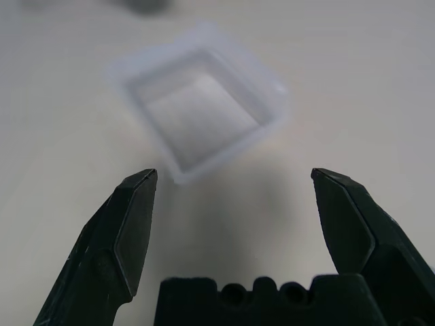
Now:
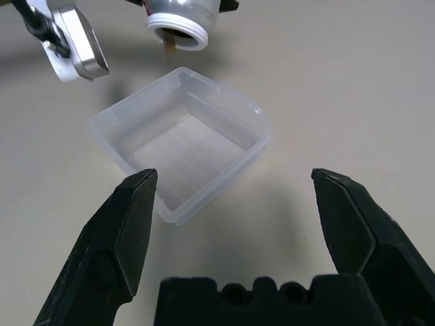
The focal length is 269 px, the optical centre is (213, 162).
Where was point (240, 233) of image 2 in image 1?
[242, 202]
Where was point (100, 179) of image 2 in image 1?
[112, 126]
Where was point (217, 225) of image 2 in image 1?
[222, 191]
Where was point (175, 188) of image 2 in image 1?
[186, 148]
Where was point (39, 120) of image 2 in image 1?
[48, 48]
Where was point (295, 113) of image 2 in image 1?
[312, 94]
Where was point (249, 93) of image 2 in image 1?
[271, 62]
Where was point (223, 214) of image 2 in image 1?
[229, 182]
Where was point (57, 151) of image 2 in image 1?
[68, 87]
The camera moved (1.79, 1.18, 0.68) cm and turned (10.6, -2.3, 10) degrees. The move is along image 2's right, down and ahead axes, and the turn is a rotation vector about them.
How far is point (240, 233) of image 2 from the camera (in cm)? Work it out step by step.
In image 1: (242, 202)
Lens distortion: small
With the camera's turn undone = (242, 202) rotated by (-10.6, 2.3, -10) degrees = (266, 248)
Disparity in x = 266 − 240 = 26 px
Pixels from centre = 266 − 213 = 53 px
Depth = (focal length × move right − pixels from centre × move ahead) ÷ disparity = (269 × 1.79 − 53 × 0.68) ÷ 26 = (481.51 − 36.04) ÷ 26 = 445.47 ÷ 26 = 17.1 cm
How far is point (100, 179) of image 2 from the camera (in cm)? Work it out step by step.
In image 1: (112, 126)
Lens distortion: small
With the camera's turn undone = (112, 126) rotated by (-10.6, 2.3, -10) degrees = (124, 193)
Disparity in x = 124 − 100 = 24 px
Pixels from centre = 124 − 213 = -89 px
Depth = (focal length × move right − pixels from centre × move ahead) ÷ disparity = (269 × 1.79 − (-89) × 0.68) ÷ 24 = (481.51 − (-60.52)) ÷ 24 = 542.03 ÷ 24 = 22.6 cm
